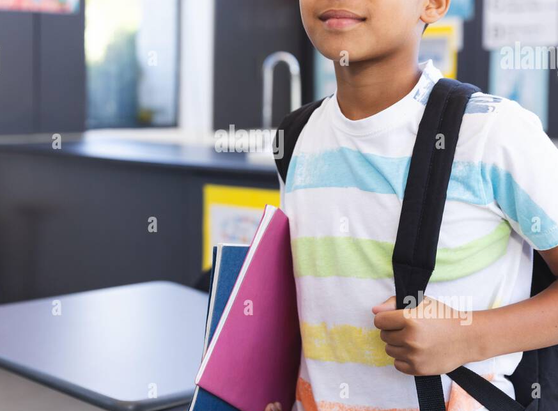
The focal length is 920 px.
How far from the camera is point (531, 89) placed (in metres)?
4.78

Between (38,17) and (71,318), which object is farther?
(38,17)

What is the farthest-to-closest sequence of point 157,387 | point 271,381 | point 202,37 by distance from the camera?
1. point 202,37
2. point 157,387
3. point 271,381

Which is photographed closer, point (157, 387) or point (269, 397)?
point (269, 397)

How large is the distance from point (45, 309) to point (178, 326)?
248 mm

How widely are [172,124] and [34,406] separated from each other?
2536 mm

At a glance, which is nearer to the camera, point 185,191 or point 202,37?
point 185,191

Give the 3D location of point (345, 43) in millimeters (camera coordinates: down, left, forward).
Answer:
(-150, -62, 855)

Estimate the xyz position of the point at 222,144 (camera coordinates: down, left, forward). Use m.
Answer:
(-0.32, 0.30, 4.83)

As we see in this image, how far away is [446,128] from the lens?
0.84m

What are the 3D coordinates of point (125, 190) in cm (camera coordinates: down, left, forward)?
(-6, 62, 370)

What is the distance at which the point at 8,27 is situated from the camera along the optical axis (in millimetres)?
4409

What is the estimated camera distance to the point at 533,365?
854 mm

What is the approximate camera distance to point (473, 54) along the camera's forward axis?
5.01 m

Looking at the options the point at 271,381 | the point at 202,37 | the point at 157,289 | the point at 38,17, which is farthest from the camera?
the point at 202,37

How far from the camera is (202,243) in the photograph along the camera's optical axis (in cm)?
344

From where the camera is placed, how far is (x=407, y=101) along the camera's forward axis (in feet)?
2.88

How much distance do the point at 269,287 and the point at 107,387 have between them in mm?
398

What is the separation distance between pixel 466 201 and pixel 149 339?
30.1 inches

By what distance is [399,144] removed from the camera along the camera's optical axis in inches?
34.2

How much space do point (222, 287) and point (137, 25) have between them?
15.0 feet

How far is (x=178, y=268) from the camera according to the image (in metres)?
3.54

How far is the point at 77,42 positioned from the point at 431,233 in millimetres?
4180
